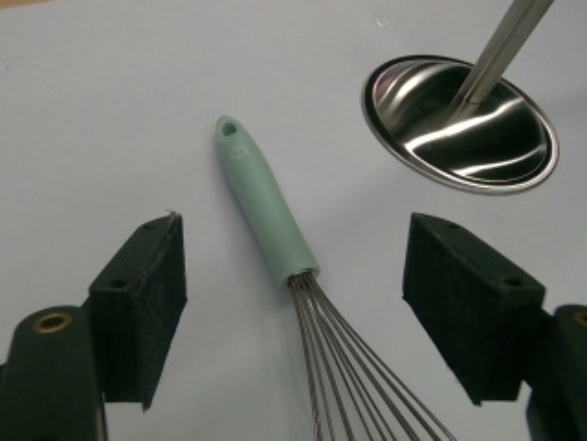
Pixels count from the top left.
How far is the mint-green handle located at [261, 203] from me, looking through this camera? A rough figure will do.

21 centimetres

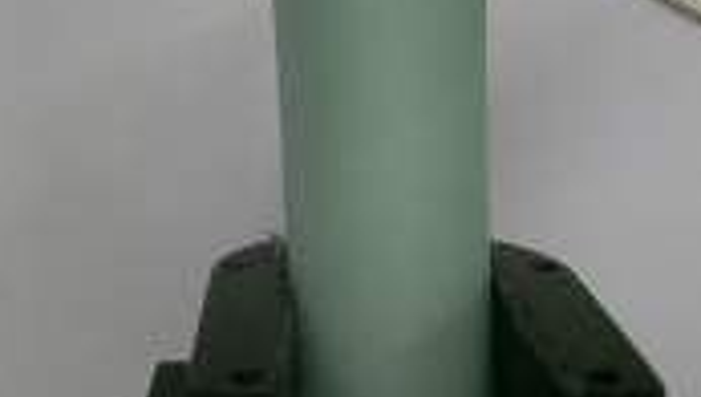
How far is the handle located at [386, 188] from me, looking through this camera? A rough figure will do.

9 centimetres

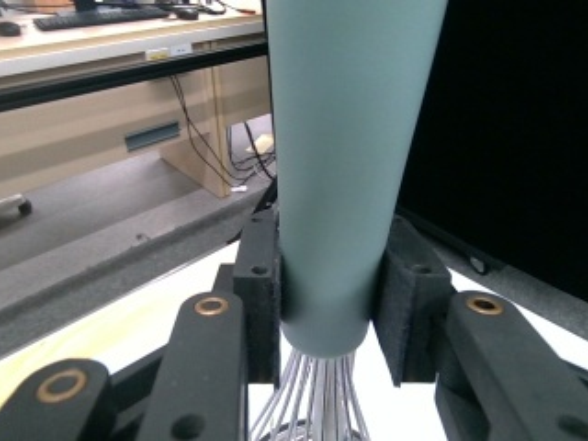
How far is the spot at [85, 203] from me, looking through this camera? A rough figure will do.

177 centimetres

